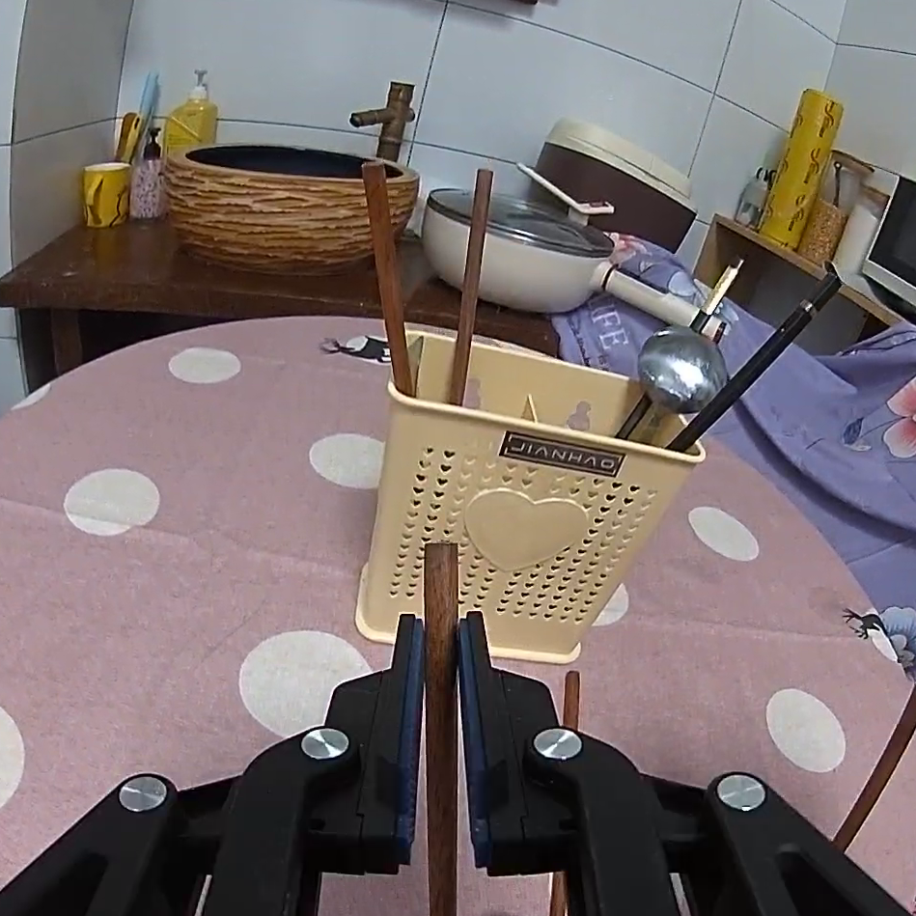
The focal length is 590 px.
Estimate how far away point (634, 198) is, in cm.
88.7
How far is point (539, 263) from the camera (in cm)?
73.0
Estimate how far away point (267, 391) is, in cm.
50.4
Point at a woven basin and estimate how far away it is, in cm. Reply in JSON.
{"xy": [291, 212], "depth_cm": 66.3}
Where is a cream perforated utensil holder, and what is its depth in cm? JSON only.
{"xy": [521, 521], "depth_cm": 26.5}
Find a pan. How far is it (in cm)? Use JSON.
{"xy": [521, 247], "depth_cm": 71.7}
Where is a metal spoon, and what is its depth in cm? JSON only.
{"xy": [680, 383], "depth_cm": 27.2}
